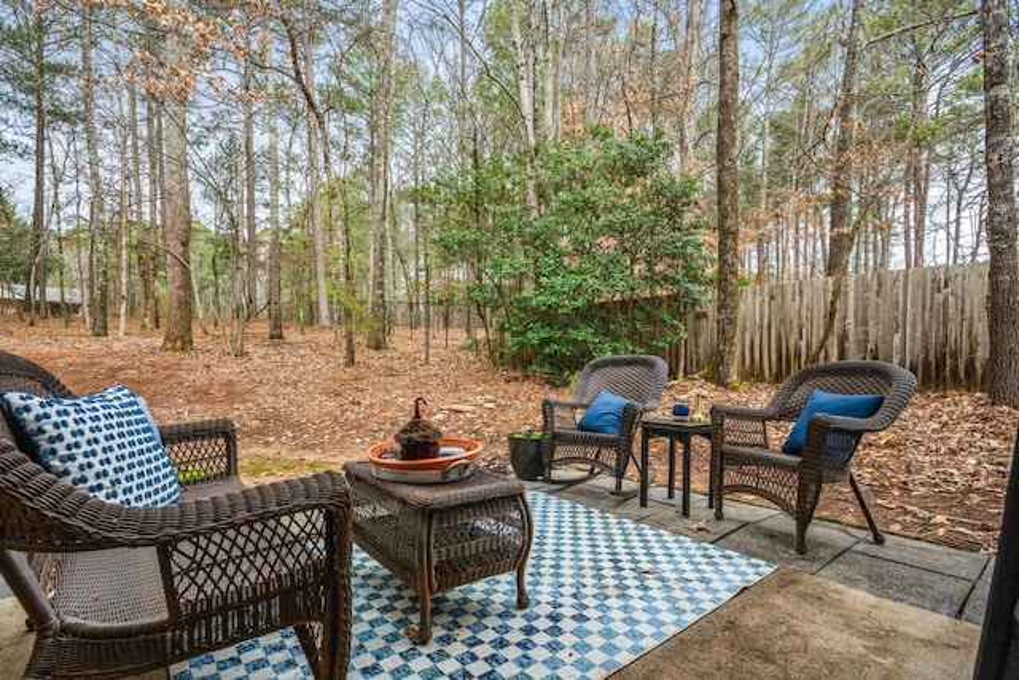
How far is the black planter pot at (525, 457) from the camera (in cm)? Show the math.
Edges: (525, 435), (525, 480)
Physical size ≈ 32.0 cm
Apparent size = 480 − 435 = 45 px
Focal length ≈ 520 px
Depth = focal length × physical size / apparent size = 520 × 32.0 / 45 = 369.8 cm
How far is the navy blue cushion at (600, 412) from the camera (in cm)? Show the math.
Edges: (607, 390), (592, 433)
Physical size ≈ 29.2 cm
Apparent size = √((607 − 592)² + (433 − 390)²) = 46 px
Depth = focal length × physical size / apparent size = 520 × 29.2 / 46 = 330.1 cm
